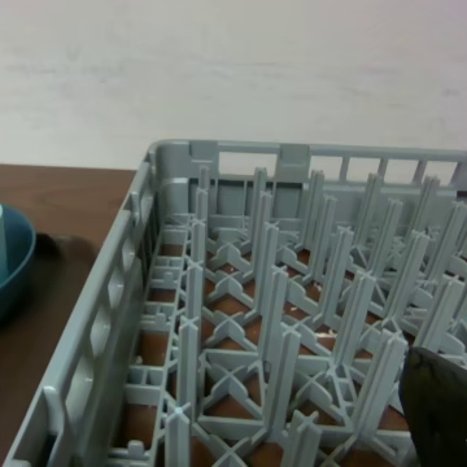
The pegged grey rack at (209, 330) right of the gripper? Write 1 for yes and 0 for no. 1
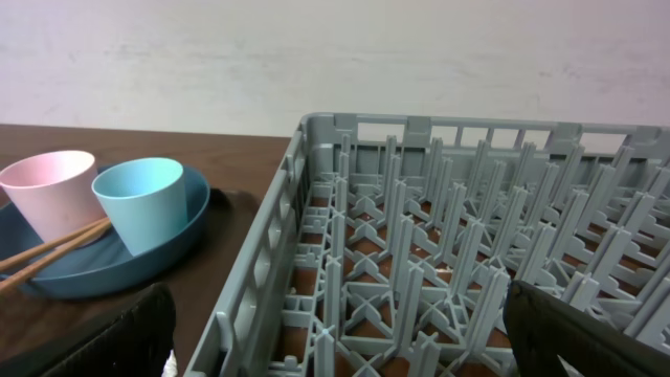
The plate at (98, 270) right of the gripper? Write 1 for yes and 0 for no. 0
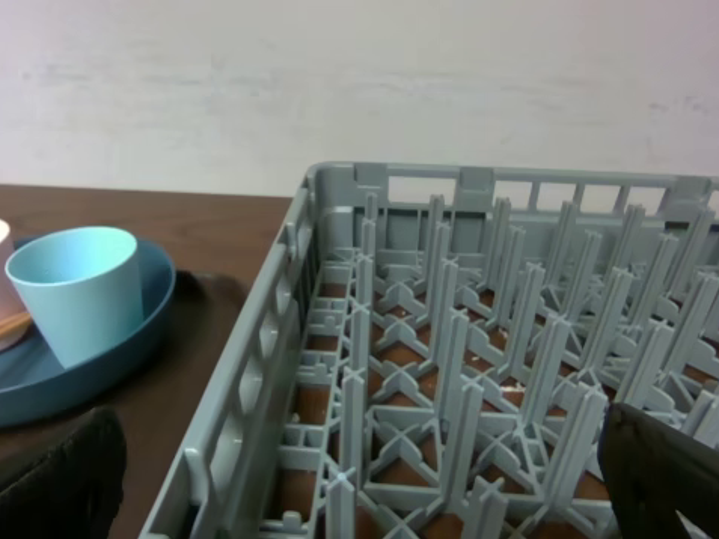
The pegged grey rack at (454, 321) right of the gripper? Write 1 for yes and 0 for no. 1
